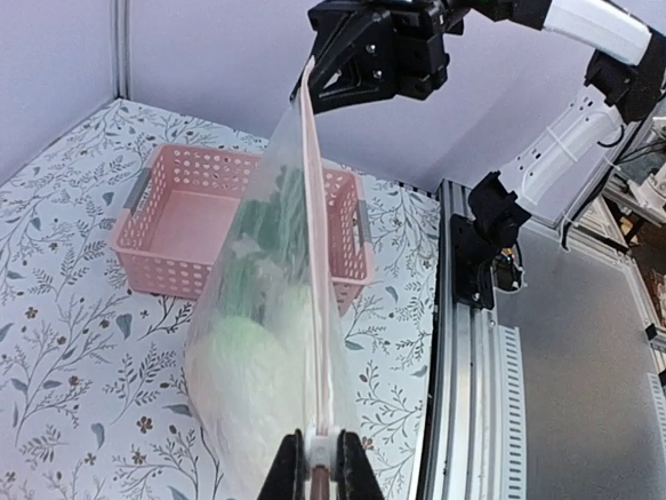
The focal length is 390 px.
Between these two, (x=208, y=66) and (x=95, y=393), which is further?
(x=208, y=66)

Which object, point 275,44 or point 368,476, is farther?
point 275,44

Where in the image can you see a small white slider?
(326, 449)

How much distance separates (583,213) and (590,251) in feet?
0.35

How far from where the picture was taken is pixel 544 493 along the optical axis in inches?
14.42

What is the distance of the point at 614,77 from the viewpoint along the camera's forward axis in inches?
14.38

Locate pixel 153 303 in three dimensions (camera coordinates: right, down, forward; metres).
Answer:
(-0.211, 0.064, 0.424)

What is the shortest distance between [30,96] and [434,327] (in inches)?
29.46

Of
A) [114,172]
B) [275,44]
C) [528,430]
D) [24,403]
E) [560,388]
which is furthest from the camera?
[275,44]

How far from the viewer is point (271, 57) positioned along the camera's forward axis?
65.6 centimetres

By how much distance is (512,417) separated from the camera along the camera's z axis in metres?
0.43

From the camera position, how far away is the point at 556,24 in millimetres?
291

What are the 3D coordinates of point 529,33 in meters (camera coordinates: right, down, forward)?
(0.336, -0.364, 0.535)

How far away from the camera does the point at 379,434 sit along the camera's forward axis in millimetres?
387

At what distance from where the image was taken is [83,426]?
1.001 feet

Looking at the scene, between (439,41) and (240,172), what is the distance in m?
0.37

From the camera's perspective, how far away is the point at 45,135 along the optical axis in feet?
1.83

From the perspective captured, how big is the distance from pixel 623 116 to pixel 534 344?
0.35 meters

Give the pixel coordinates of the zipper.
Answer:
(317, 268)
